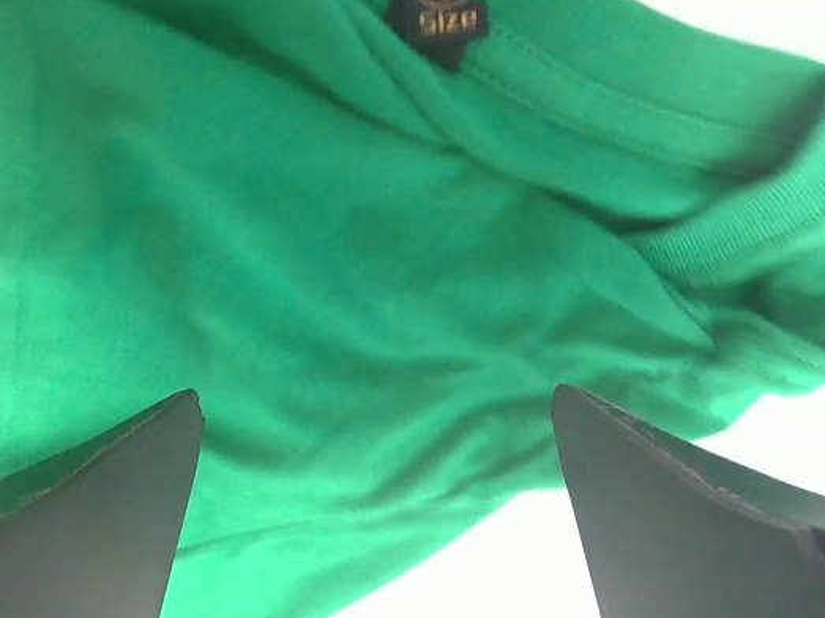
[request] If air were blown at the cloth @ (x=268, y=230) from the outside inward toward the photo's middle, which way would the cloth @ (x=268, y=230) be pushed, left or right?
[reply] Right
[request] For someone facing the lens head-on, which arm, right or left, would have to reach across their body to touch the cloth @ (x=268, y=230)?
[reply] Left
